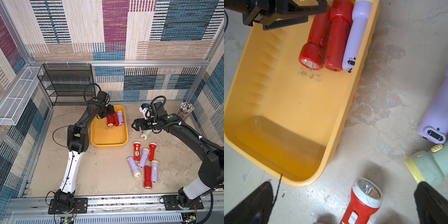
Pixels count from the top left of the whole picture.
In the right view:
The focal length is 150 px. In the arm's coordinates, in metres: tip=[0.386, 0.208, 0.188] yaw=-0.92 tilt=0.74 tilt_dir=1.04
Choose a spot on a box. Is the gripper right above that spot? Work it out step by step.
Box: at (283, 105)
Where the gripper would land: (379, 161)
Error right in the picture: about -0.212 m
Error up in the picture: about 0.108 m
Picture right, in the arm's axes = (cos(yaw), sin(yaw)) = (cos(-0.92), sin(-0.92)) = (0.606, -0.796)
Picture up, in the arm's axes = (-sin(yaw), cos(yaw)) = (0.796, 0.606)
Move = error right * picture right + error up * picture up = -0.212 * (0.606, -0.796) + 0.108 * (0.796, 0.606) = (-0.043, 0.234) m
Target = tip + move = (0.386, 0.208) + (-0.043, 0.234) = (0.343, 0.442) m
Length of the move = sqrt((-0.043)^2 + 0.234^2) = 0.238 m
Lined up (within 0.02 m)? 0.238 >= 0.02, so no
